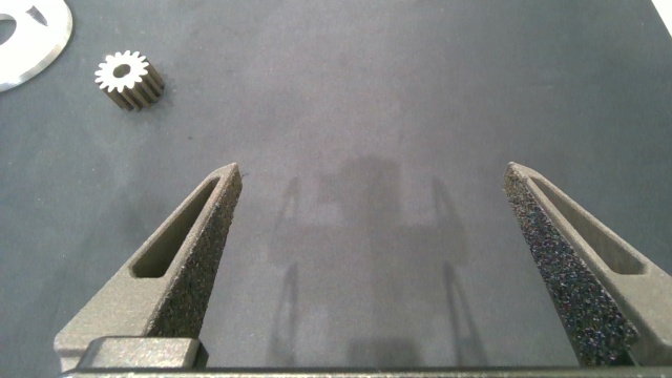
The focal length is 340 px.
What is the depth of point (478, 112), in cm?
27.2
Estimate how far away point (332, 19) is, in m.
0.318
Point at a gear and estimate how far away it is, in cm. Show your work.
Location: (129, 80)
Endpoints: (112, 99), (147, 61)
Apparent size = sqrt((147 - 112)**2 + (99 - 61)**2) = 52 px
True size ~ 4.1 cm
Distance from the camera = focal length * true size / apparent size = 340 * 4.1 / 52 = 26.8 cm
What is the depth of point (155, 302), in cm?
7.0
